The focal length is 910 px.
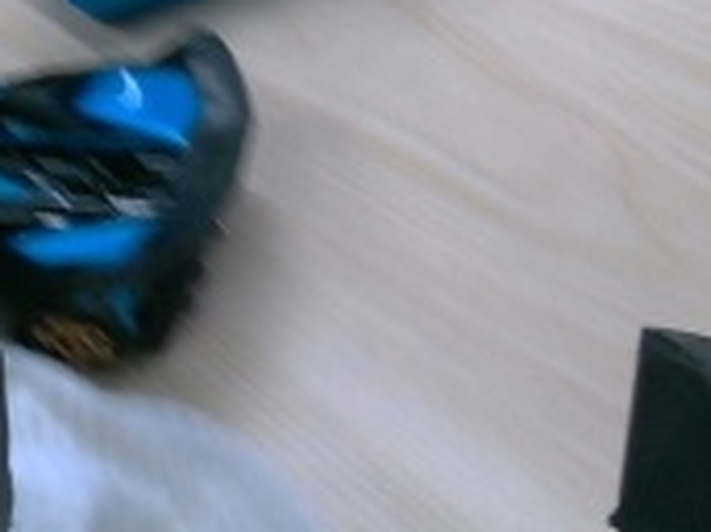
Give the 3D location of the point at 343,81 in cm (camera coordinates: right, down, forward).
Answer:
(-0.4, -4.6, 22.8)

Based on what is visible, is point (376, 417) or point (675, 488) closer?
point (675, 488)

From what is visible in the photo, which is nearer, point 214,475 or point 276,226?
point 214,475

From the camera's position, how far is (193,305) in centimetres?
19.0

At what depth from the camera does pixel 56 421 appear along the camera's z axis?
17.4 centimetres

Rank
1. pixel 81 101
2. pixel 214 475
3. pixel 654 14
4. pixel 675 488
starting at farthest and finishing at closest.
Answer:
pixel 654 14, pixel 81 101, pixel 214 475, pixel 675 488

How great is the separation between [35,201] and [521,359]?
0.099 metres

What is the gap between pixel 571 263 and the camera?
19.1 cm

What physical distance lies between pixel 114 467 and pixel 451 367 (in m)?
0.068

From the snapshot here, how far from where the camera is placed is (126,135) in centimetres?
18.2

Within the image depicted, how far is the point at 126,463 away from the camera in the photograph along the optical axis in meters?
0.167

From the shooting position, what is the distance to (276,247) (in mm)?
198

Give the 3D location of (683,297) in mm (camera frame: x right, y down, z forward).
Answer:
(63, 6, 185)

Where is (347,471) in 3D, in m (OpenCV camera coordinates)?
(-0.002, 0.038, 0.165)

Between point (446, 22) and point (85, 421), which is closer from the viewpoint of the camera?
point (85, 421)

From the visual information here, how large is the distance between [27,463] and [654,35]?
0.575 ft

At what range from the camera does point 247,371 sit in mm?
179

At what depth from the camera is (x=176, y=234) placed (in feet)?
0.542

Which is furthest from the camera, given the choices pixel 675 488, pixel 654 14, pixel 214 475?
pixel 654 14

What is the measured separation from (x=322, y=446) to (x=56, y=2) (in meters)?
0.163

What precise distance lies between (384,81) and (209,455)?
4.17 inches

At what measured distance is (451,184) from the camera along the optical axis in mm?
206

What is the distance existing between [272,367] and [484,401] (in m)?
0.041
